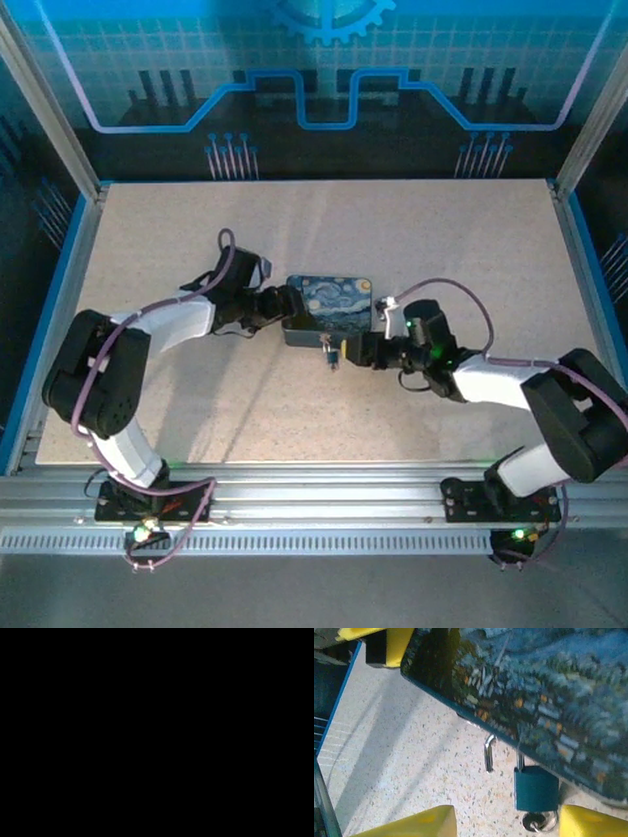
Vertically, in the gripper's view, how far is the key at (537, 822) from the jaws' center line? (in centimeters) Answer in JSON. Use signs: + is down.
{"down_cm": 5.2}

Give the distance from the end effector fingertips to the padlock at (536, 788). (in centimeters) Answer in JSON.
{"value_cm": 5.5}

is the gripper right of the key at (537, 822)
Answer in JSON.
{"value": false}

How far must you still advance to be level with the key at (537, 822)? (in centimeters) Answer in JSON.
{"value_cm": 4.6}

